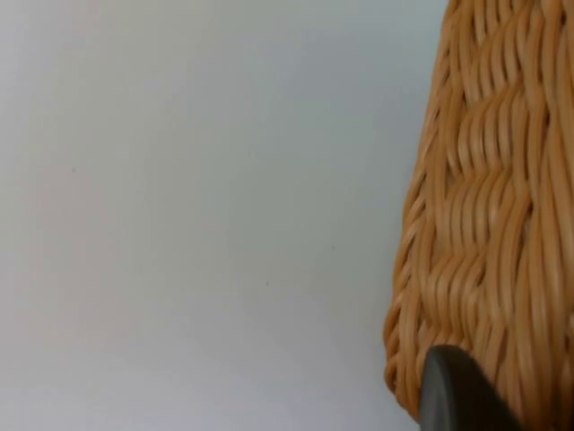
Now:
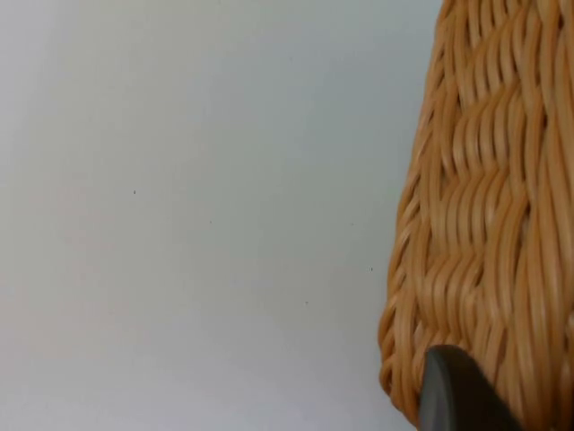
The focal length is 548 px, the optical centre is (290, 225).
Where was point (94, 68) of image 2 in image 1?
[31, 41]
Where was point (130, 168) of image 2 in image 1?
[72, 147]
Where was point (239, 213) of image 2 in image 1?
[193, 193]
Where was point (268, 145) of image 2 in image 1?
[222, 122]
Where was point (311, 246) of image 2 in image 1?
[270, 227]
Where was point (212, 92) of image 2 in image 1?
[160, 67]
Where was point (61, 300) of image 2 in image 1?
out of view
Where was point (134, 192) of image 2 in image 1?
[78, 172]
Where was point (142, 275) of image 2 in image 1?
[87, 259]
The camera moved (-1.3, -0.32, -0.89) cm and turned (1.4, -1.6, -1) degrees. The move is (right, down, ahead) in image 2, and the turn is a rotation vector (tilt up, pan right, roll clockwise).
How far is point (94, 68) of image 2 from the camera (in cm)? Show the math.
Match in image 1: (31, 41)
Lens distortion: small
Without the rotation = (31, 41) rotated by (-1.4, 1.6, 1) degrees = (54, 54)
Disparity in x = 54 − 94 = -40 px
Pixels from centre = 54 − 290 = -236 px
Depth = (focal length × move right − pixels from centre × move ahead) ÷ disparity = (548 × (-1.3) − (-236) × (-0.89)) ÷ (-40) = (-712.4 − 210.04) ÷ (-40) = -922.44 ÷ (-40) = 23.1 cm
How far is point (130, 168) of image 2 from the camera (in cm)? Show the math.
Match in image 1: (72, 147)
Lens distortion: small
Without the rotation = (72, 147) rotated by (-1.4, 1.6, 1) degrees = (91, 158)
Disparity in x = 91 − 130 = -39 px
Pixels from centre = 91 − 290 = -199 px
Depth = (focal length × move right − pixels from centre × move ahead) ÷ disparity = (548 × (-1.3) − (-199) × (-0.89)) ÷ (-39) = (-712.4 − 177.11) ÷ (-39) = -889.51 ÷ (-39) = 22.8 cm
